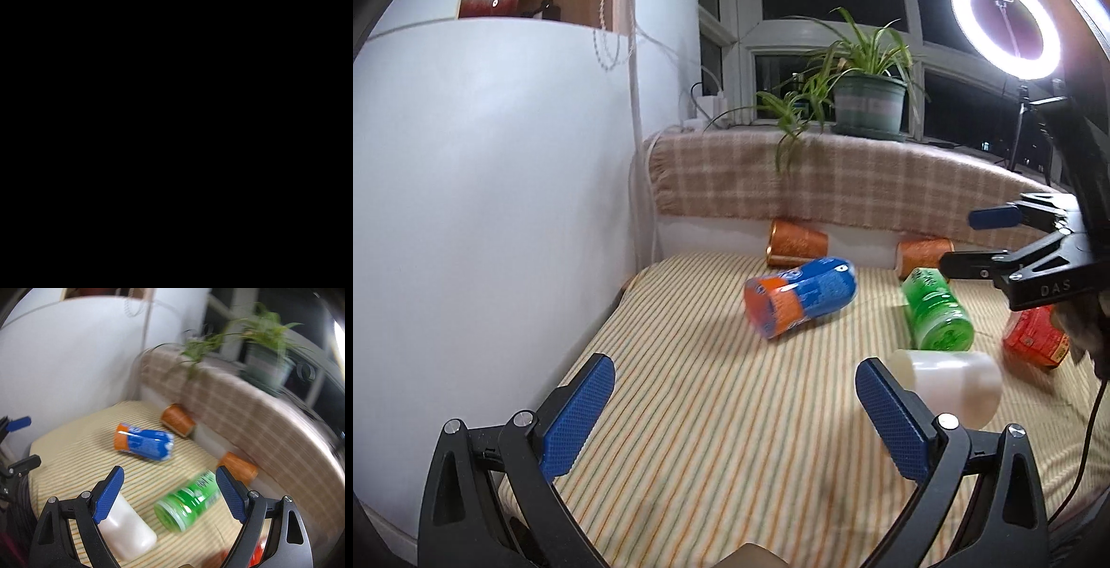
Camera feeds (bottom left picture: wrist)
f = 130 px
Question: In the real world, how wide is the blue-and-orange cup located at x=143, y=442?
Answer: 5.8 centimetres

Question: How long is the blue-and-orange cup located at x=143, y=442?
Answer: 12.5 centimetres

Question: which of the blue-and-orange cup located at x=143, y=442 and the green cup located at x=189, y=503 does the camera see from farther away
Answer: the blue-and-orange cup

